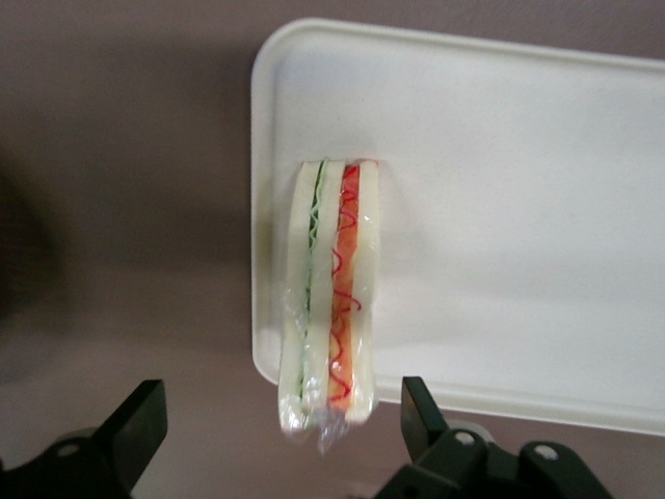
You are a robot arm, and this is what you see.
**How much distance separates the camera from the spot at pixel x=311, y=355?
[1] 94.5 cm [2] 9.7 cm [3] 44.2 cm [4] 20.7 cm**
4

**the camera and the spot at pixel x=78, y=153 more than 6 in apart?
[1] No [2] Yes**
2

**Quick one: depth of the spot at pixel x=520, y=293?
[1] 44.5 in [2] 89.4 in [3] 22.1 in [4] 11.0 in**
4

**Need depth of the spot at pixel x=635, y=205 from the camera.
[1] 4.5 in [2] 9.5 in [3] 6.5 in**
2

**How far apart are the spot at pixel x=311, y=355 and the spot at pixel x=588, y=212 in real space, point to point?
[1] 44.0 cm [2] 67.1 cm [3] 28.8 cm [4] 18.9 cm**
4

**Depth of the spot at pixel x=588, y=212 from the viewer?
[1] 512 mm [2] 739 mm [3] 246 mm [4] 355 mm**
3

